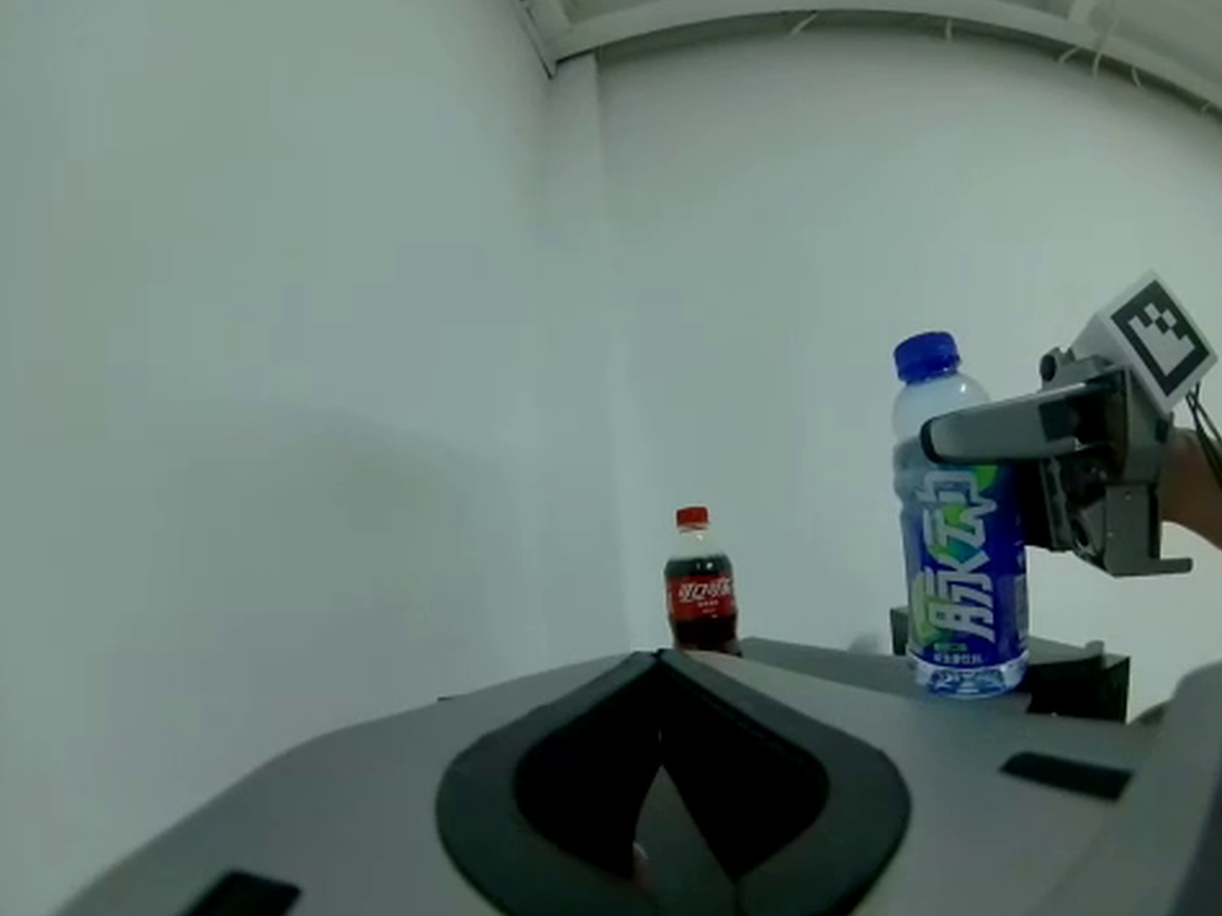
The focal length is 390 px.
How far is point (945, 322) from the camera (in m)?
0.605
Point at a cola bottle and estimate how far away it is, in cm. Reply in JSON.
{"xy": [701, 587], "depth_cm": 31.0}
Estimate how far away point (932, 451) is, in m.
0.173
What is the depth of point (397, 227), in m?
0.397
